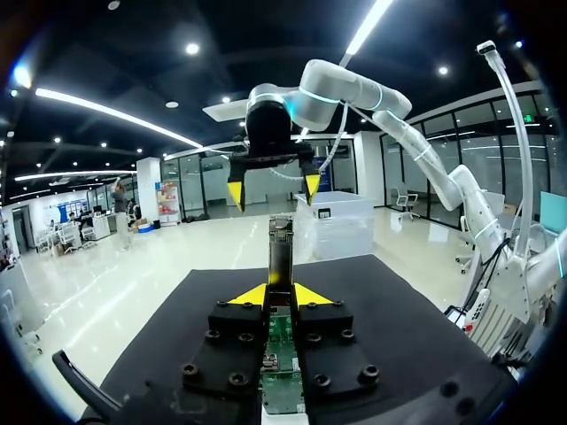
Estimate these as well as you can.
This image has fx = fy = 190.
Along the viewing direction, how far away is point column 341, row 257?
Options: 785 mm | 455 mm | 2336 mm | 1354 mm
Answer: 2336 mm
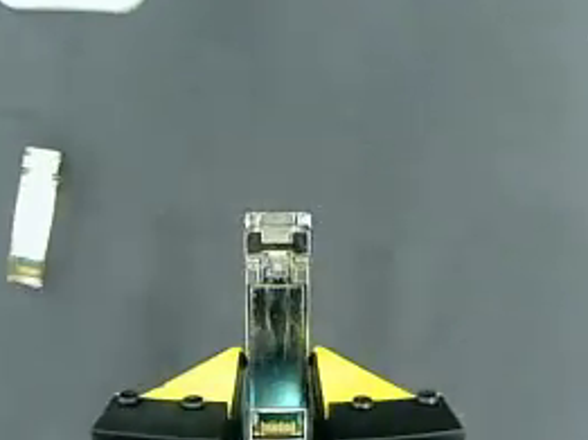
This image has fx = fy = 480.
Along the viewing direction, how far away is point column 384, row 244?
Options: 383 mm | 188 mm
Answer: 188 mm
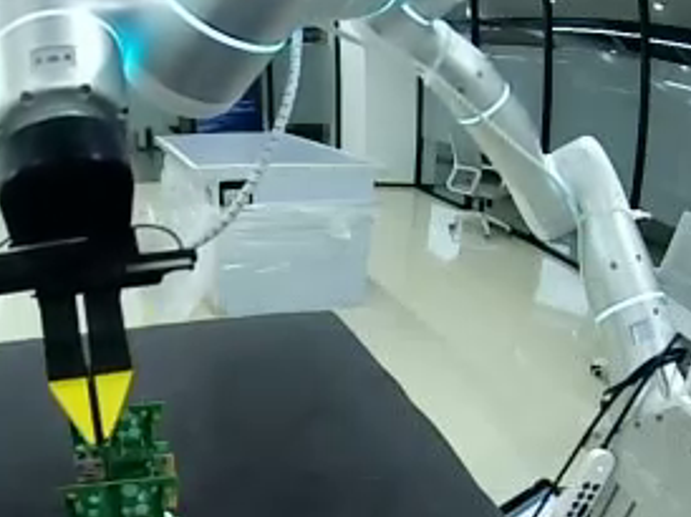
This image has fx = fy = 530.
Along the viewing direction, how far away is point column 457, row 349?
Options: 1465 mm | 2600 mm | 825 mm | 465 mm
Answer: 2600 mm
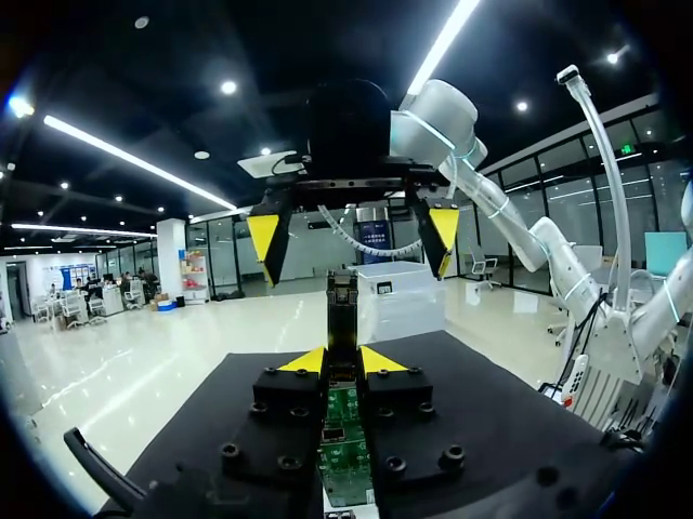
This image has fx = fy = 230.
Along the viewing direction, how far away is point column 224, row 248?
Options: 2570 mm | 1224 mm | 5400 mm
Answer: 5400 mm
